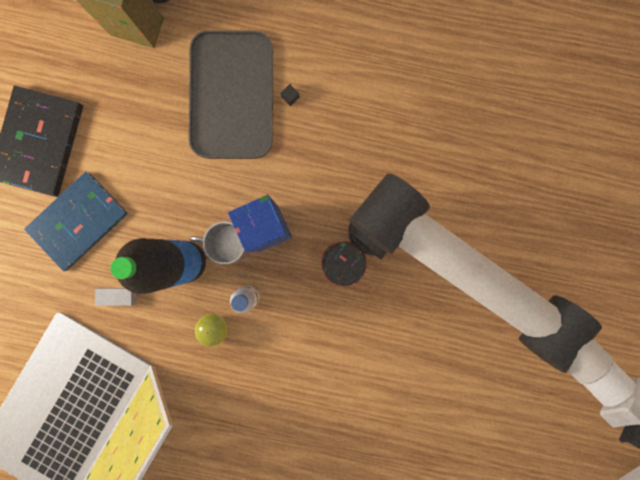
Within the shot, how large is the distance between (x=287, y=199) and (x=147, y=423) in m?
0.50

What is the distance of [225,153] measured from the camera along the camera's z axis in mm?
955

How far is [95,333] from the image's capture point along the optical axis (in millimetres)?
938

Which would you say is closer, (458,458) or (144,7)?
(144,7)

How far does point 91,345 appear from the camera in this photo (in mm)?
937

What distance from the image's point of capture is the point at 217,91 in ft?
3.14

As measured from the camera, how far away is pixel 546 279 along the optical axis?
3.140 ft

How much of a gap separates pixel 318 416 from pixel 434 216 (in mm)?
478

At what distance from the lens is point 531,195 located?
0.96m

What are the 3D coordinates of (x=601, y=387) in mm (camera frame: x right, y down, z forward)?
(396, 207, 647)

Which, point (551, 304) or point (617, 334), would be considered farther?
point (617, 334)

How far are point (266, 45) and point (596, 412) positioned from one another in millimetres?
1025

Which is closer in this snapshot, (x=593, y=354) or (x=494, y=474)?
(x=593, y=354)

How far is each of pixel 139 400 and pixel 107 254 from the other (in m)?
0.30

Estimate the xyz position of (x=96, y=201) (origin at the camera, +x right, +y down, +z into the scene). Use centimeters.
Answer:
(-45.7, -7.9, 94.0)

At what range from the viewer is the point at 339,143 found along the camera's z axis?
0.96 meters

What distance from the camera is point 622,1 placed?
969 mm
